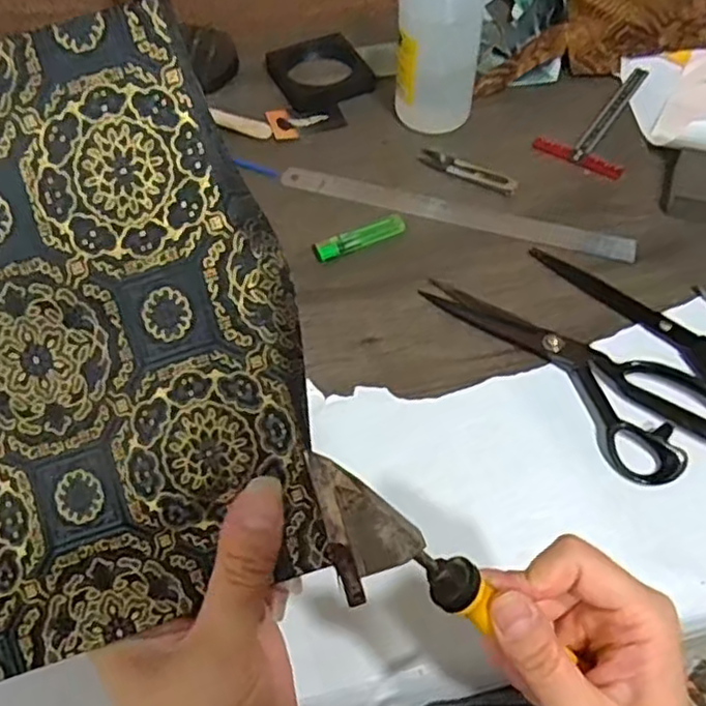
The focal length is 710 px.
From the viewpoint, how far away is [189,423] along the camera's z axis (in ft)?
0.80

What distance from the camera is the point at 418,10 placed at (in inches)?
24.79

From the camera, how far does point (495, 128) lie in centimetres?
72.1

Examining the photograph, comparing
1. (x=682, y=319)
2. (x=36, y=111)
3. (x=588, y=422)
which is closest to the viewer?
(x=36, y=111)

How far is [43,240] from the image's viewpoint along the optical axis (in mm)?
234

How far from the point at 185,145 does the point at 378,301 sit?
36.3 centimetres

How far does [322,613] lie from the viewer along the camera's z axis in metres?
0.44

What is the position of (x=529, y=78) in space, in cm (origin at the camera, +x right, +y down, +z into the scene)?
(18.7, -29.1, 75.2)

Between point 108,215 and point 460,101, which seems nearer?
point 108,215

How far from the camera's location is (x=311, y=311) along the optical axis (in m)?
0.58

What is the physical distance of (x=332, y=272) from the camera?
603 millimetres

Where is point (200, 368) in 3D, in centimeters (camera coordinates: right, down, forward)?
(-5.2, 0.5, 24.1)

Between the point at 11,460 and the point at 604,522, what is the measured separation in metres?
0.37

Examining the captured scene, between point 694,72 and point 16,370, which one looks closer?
point 16,370

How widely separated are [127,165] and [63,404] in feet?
0.28

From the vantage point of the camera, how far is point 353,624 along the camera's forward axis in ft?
1.43

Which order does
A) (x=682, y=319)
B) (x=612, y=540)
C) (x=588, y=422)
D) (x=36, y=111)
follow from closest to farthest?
(x=36, y=111) < (x=612, y=540) < (x=588, y=422) < (x=682, y=319)

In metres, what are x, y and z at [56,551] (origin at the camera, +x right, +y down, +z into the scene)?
(-0.102, 0.068, 0.244)

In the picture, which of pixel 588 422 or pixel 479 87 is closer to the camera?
pixel 588 422

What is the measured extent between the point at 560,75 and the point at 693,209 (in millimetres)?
234

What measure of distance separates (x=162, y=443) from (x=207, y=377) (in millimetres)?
28

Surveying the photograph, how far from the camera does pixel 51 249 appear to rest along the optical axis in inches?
9.24

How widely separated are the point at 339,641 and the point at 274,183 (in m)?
0.41
